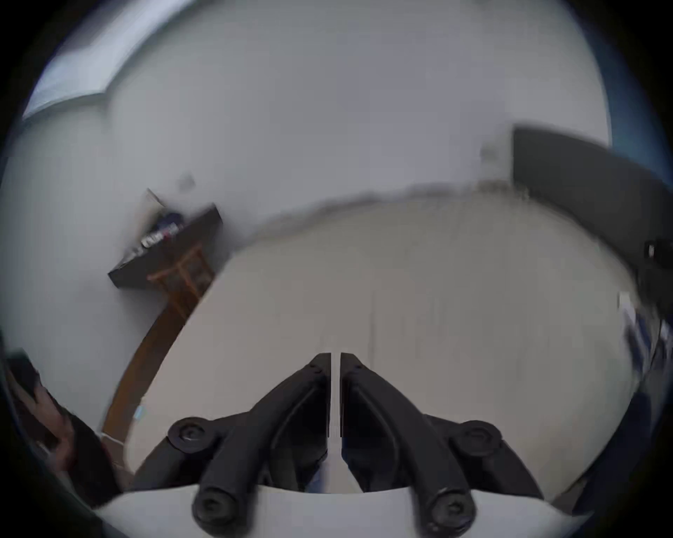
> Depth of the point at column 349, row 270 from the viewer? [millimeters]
727 millimeters
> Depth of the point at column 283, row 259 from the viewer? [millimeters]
939 millimeters
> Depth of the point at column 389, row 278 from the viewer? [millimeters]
631 millimeters
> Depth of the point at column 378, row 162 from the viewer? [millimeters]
1089 millimeters
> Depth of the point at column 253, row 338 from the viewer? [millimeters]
551 millimeters
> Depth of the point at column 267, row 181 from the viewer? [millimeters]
1149 millimeters
